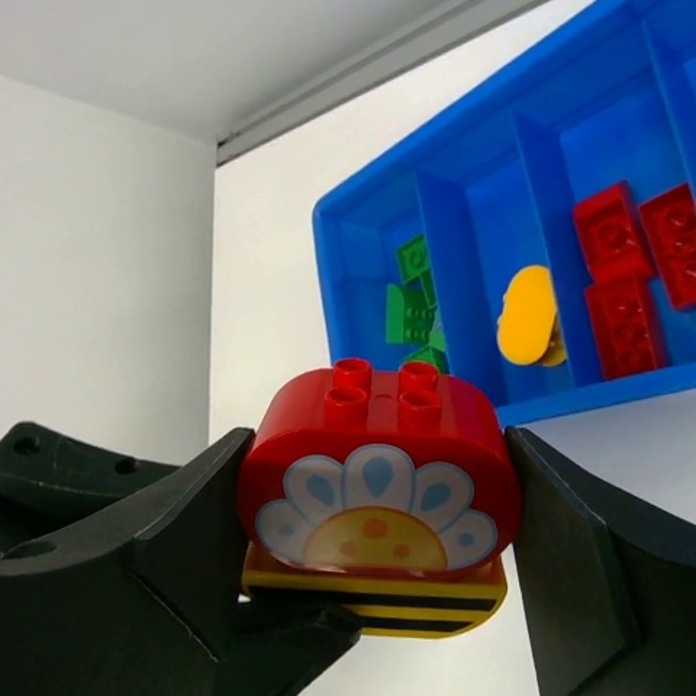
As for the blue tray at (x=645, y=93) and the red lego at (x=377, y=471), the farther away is the blue tray.
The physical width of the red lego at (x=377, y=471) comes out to 5.6 centimetres.
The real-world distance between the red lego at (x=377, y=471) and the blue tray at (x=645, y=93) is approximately 33.2 centimetres.
